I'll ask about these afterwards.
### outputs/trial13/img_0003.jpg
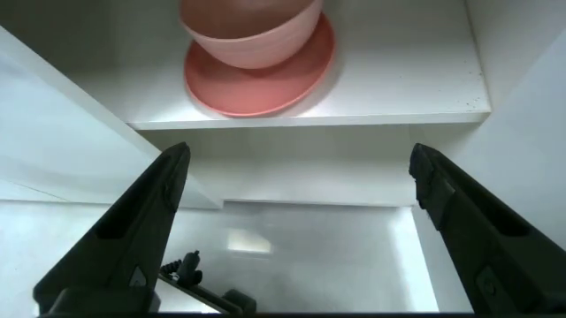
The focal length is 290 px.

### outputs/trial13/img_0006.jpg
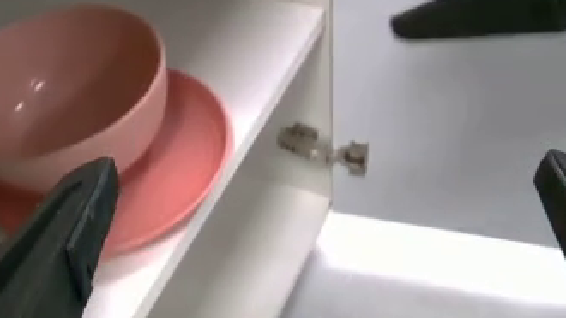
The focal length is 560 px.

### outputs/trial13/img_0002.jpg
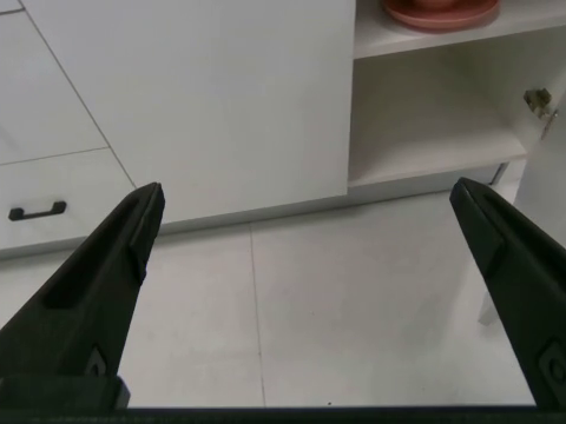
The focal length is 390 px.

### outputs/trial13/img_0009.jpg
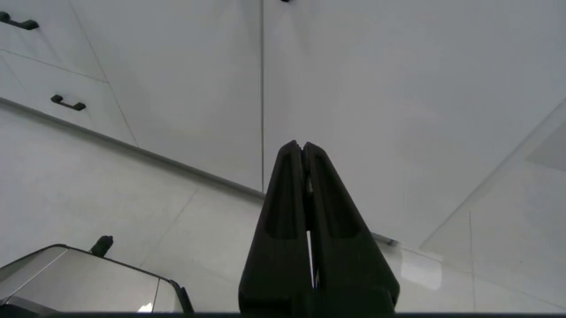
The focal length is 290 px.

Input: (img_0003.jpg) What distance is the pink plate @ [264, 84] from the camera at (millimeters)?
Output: 284 mm
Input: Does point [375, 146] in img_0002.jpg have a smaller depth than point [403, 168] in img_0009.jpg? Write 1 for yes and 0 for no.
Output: 0
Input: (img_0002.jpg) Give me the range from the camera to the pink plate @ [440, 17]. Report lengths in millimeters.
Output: 574 mm
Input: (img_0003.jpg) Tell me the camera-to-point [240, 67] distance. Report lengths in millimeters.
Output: 286 mm
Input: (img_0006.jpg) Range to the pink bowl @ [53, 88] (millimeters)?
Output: 428 mm
